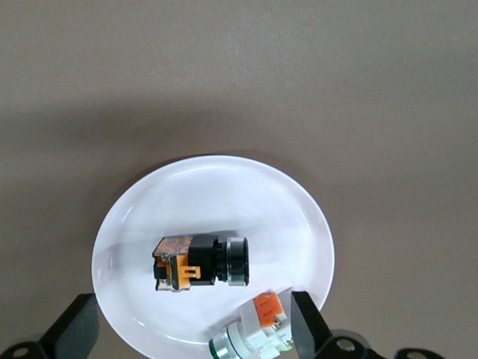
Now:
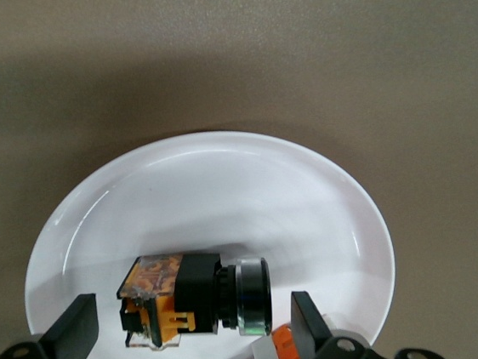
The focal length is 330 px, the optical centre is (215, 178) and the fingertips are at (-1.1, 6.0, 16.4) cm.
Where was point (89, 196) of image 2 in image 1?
[134, 196]
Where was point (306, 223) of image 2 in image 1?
[276, 217]
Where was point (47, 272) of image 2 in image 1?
[105, 244]
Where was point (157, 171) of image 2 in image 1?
[179, 180]
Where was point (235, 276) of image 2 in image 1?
[226, 248]
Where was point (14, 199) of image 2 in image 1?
[87, 196]
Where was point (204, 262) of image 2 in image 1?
[207, 239]
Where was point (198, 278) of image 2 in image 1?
[203, 246]
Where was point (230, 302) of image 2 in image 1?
[222, 262]
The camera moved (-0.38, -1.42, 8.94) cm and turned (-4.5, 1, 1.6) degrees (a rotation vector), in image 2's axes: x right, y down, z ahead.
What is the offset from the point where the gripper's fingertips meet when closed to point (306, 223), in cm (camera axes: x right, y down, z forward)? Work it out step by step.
Match in image 1: (276, 217)
Lens distortion: small
Without the rotation = (276, 217) rotated by (4.5, -1, -1.6) degrees = (270, 189)
Disparity in x = 270 - 306 = -36 px
Pixels from centre = 270 - 215 = 55 px
Depth = (focal length × move right - pixels from centre × move ahead) / disparity = (330 × (-0.38) - 55 × 8.94) / (-36) = (-125.4 - 491.7) / (-36) = -617.1 / (-36) = 17.1 cm
Right of the camera = (x - centre x) × depth / focal length = (306 - 215) × 17.1 / 330 = 4.7 cm
Down from the camera = (y - centre y) × depth / focal length = (223 - 178) × 17.1 / 330 = 2.3 cm
Offset = (right, down, depth) - fingertips = (4.7, 2.3, 17.1) - (-1.1, 6.0, 16.4) = (5.8, -3.7, 0.7) cm
Is that point where the fingertips would close? no
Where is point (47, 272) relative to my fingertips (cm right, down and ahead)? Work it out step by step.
Match in image 1: (105, 244)
Lens distortion: small
Without the rotation = (105, 244) rotated by (4.5, -1, -1.6) degrees = (102, 221)
Disparity in x = 102 - 47 = 55 px
Pixels from centre = 102 - 215 = -113 px
Depth = (focal length × move right - pixels from centre × move ahead) / disparity = (330 × (-0.38) - (-113) × 8.94) / 55 = (-125.4 - (-1010.22)) / 55 = 884.82 / 55 = 16.1 cm
Right of the camera = (x - centre x) × depth / focal length = (47 - 215) × 16.1 / 330 = -8.2 cm
Down from the camera = (y - centre y) × depth / focal length = (272 - 178) × 16.1 / 330 = 4.6 cm
Offset = (right, down, depth) - fingertips = (-8.2, 4.6, 16.1) - (-1.1, 6.0, 16.4) = (-7.1, -1.4, -0.3) cm
Is that point where the fingertips would close? no
